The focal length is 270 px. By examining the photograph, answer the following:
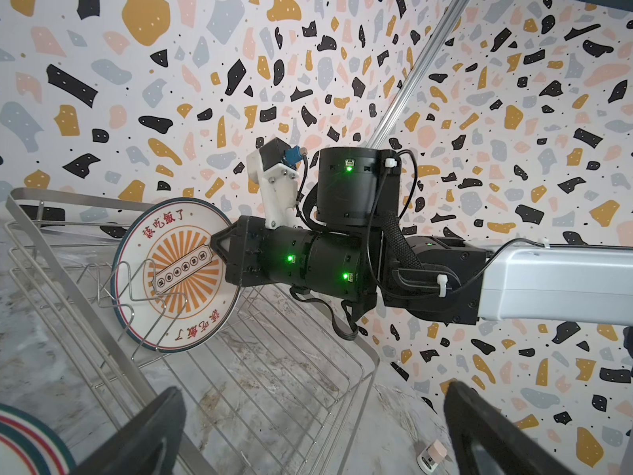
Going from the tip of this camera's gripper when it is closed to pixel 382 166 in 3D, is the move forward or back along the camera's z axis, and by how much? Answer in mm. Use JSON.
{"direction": "forward", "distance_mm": 126}

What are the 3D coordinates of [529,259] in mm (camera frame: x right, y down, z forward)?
(166, 16, 207)

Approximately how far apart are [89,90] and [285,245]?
38.1 centimetres

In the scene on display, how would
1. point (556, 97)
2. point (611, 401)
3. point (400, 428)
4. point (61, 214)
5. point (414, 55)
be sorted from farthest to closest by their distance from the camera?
point (414, 55) > point (556, 97) > point (611, 401) > point (400, 428) > point (61, 214)

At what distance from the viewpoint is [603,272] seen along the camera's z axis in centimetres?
20.1

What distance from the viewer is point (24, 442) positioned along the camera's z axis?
7.01 inches

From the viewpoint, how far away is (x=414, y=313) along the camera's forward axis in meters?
0.221

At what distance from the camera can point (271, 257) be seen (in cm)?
26.5

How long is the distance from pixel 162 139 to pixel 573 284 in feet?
1.912

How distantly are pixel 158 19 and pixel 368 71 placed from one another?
0.501 metres

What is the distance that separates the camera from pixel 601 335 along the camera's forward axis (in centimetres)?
55.2

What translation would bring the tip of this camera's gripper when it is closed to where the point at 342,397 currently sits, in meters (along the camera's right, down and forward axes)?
(0.048, 0.211, 0.369)

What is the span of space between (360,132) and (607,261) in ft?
2.294

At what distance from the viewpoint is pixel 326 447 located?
13.92 inches

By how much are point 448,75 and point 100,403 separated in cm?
100.1

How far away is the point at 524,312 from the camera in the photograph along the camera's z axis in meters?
0.214

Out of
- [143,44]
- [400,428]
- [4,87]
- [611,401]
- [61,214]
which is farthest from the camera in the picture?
[611,401]

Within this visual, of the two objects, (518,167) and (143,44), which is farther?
(518,167)

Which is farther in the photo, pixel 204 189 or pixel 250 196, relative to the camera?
pixel 250 196

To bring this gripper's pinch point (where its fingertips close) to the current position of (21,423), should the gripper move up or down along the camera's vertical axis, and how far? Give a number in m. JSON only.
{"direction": "down", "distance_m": 0.071}

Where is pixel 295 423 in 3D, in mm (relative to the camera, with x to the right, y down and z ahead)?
(-29, 244, 361)

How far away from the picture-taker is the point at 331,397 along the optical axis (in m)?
0.445

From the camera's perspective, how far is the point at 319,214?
0.233 m

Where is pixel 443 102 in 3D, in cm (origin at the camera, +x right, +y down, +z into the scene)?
(37.1, -36.5, 79.7)

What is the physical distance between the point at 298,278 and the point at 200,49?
1.380ft

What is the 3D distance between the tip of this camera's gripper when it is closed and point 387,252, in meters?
0.150

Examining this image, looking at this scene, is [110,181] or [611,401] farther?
[611,401]
